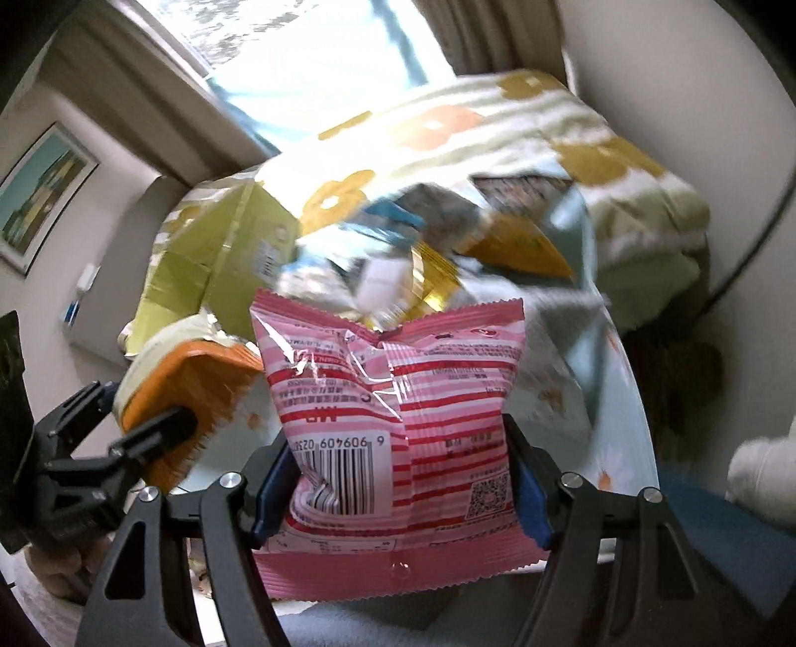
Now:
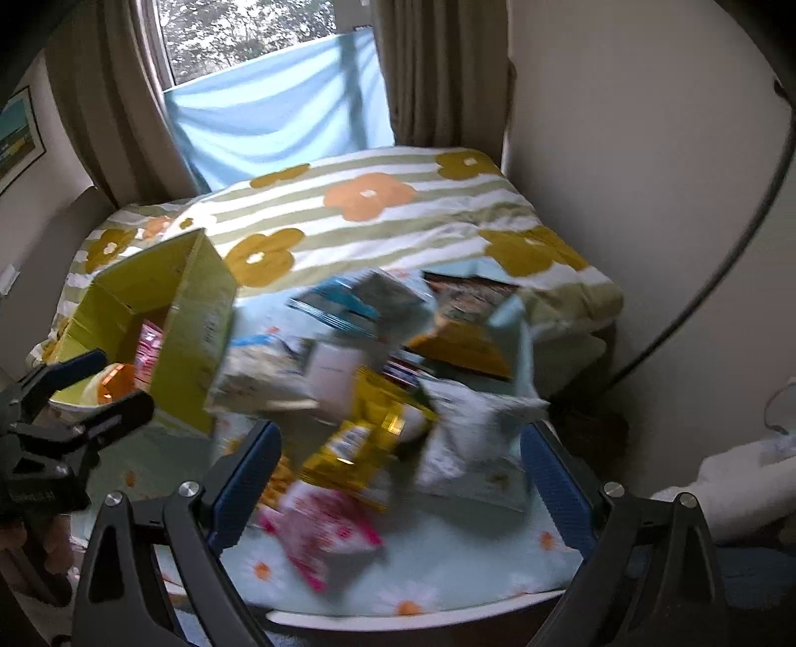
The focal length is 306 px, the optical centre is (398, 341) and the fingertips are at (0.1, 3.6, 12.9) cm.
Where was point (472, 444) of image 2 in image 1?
[515, 352]
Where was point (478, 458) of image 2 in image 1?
[524, 369]
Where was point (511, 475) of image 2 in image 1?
[564, 391]
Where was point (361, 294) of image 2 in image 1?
[407, 204]
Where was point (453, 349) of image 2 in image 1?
[506, 249]
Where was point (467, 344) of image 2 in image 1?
[519, 242]
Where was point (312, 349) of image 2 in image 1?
[363, 266]
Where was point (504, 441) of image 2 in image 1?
[553, 348]
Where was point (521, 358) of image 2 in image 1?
[584, 256]
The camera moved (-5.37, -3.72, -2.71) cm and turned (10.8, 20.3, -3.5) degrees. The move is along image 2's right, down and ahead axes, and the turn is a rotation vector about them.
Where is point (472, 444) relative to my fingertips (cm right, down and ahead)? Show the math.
In image 1: (515, 352)
Lens distortion: small
With the camera's turn undone = (515, 352) rotated by (-10.8, -20.3, 3.5) degrees = (400, 412)
Shift in x = 400 - 472 = -72 px
Pixels from centre = 400 - 398 = 2 px
Depth = (focal length · move right - pixels from centre · move ahead) / shift = (306 · (-5.37) - 2 · (-2.71)) / (-72) = (-1643.22 - (-5.42)) / (-72) = -1637.8 / (-72) = 22.7 cm
Right of the camera ≈ 5.8 cm
Down from the camera ≈ 8.1 cm
Offset = (right, down, depth) - fingertips = (5.8, 8.1, 22.7) - (0.1, 3.6, 12.9) = (5.7, 4.5, 9.8) cm
If I closed now, would that point be between the fingertips? no
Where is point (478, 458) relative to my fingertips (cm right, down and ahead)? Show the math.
In image 1: (524, 369)
Lens distortion: small
With the camera's turn undone = (524, 369) rotated by (-10.8, -20.3, 3.5) degrees = (408, 429)
Shift in x = 408 - 478 = -70 px
Pixels from centre = 408 - 398 = 10 px
Depth = (focal length · move right - pixels from centre · move ahead) / shift = (306 · (-5.37) - 10 · (-2.71)) / (-70) = (-1643.22 - (-27.1)) / (-70) = -1616.12 / (-70) = 23.1 cm
Right of the camera ≈ 6.5 cm
Down from the camera ≈ 9.5 cm
Offset = (right, down, depth) - fingertips = (6.5, 9.5, 23.1) - (0.1, 3.6, 12.9) = (6.4, 5.9, 10.2) cm
If I closed now, would that point be between the fingertips? no
